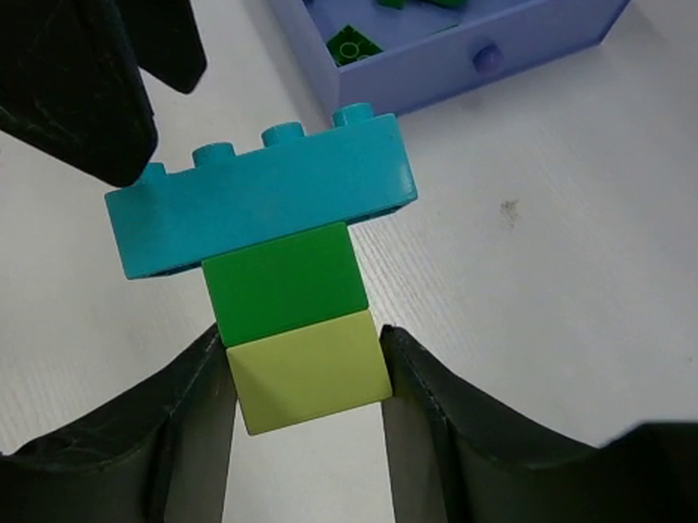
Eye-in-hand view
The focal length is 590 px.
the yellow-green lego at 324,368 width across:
2 centimeters.
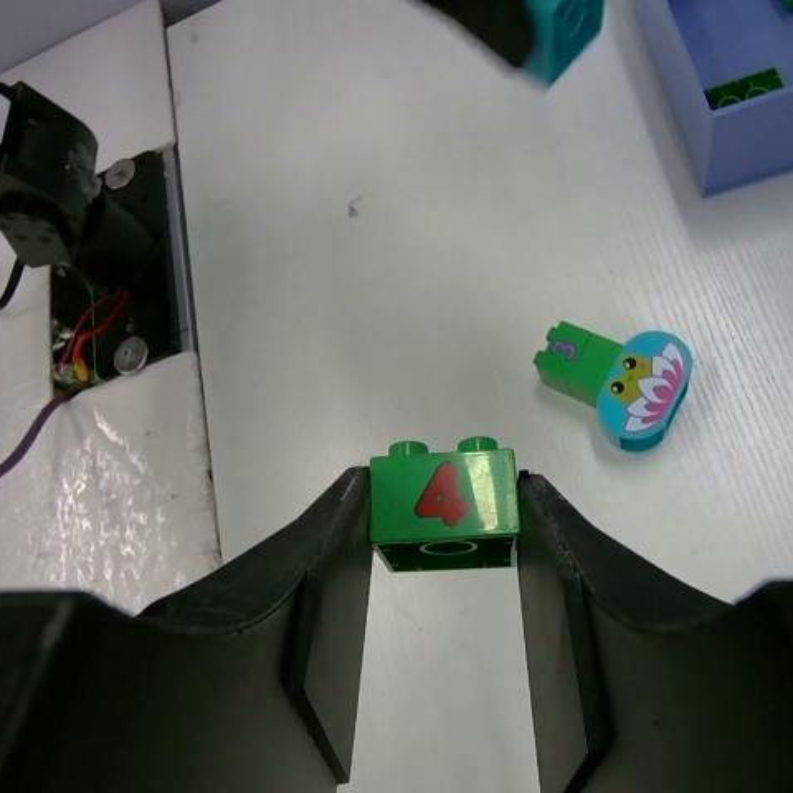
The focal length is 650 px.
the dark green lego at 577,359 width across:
4 centimeters.
